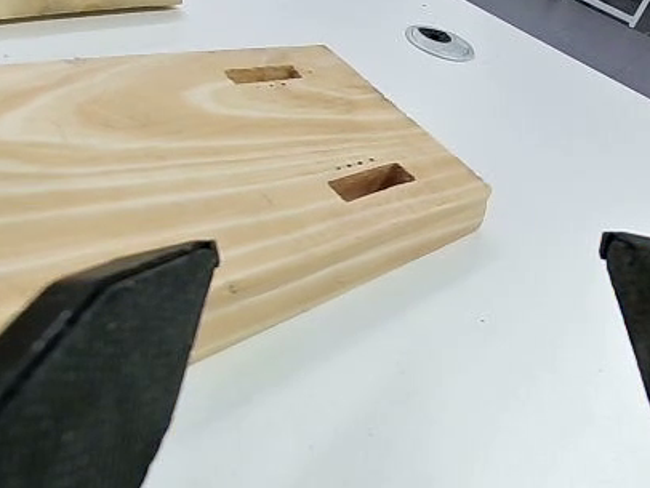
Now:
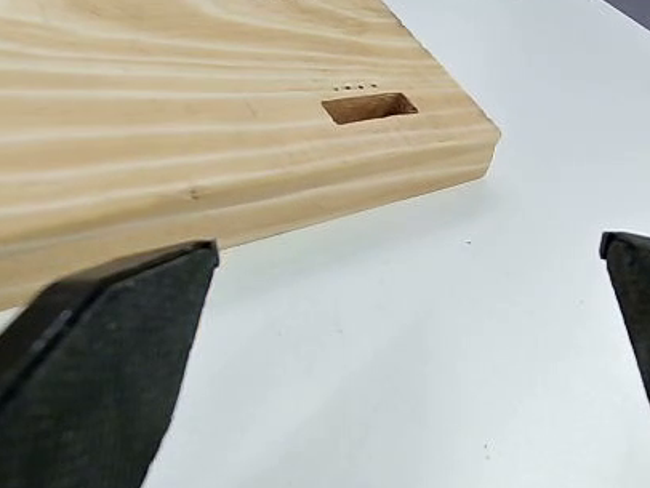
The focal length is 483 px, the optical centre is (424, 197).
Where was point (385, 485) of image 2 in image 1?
out of view
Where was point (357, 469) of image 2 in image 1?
out of view
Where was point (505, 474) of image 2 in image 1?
out of view
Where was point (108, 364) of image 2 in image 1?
on the gripper
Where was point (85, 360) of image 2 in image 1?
on the gripper
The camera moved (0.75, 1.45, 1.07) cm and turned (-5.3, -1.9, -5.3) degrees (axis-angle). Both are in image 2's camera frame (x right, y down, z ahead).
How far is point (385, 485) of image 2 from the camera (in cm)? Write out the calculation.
Same point in image 1: out of view, so can't triangulate
Depth by eye ≈ 12.9 cm
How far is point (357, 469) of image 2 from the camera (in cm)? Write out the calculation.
Same point in image 1: out of view, so can't triangulate
Depth by eye ≈ 13.0 cm
